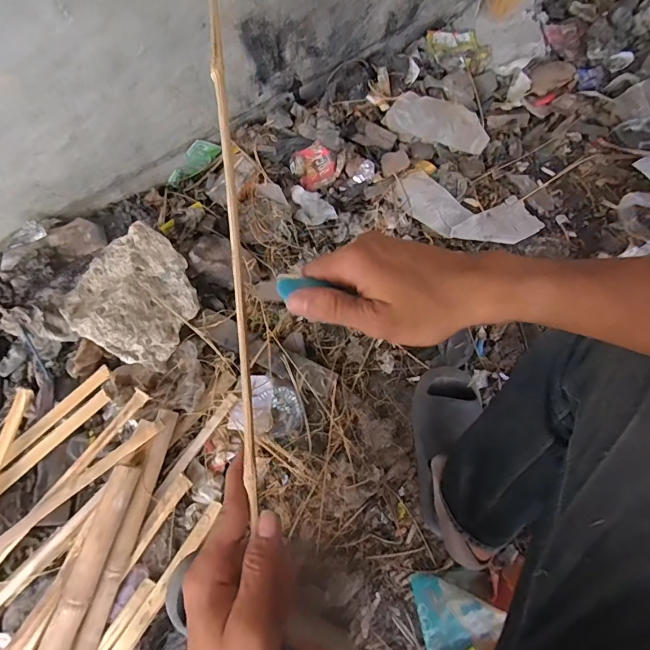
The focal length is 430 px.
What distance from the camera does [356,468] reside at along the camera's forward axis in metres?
0.730

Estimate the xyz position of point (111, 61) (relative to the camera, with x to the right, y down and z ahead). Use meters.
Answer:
(-0.328, -0.405, 0.666)

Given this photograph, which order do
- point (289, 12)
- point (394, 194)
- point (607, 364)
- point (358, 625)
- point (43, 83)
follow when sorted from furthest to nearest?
point (394, 194) → point (289, 12) → point (358, 625) → point (43, 83) → point (607, 364)

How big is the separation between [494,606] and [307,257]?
0.687m

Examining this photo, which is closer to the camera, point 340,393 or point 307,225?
point 340,393

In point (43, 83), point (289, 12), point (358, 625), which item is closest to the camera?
point (43, 83)

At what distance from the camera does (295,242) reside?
0.888 meters

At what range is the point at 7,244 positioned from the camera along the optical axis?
80.8 centimetres

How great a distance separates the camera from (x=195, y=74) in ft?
2.526

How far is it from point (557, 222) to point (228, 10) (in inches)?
28.59

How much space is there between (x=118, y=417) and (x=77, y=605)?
0.902 ft

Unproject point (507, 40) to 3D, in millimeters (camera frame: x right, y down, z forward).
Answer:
(414, -643, 981)

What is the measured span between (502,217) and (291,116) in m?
0.489

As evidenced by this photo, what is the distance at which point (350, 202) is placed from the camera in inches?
37.24

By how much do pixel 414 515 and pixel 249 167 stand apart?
2.433 ft

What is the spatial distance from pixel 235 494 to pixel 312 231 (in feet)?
2.246

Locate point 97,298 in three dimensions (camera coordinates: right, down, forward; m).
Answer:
(-0.385, -0.044, 0.735)

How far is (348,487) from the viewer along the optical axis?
718 millimetres

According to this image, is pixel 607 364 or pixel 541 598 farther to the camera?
pixel 541 598

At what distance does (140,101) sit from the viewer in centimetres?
75.0

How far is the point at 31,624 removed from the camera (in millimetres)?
664

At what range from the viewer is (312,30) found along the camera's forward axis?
0.831 meters

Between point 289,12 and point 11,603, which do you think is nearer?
point 11,603
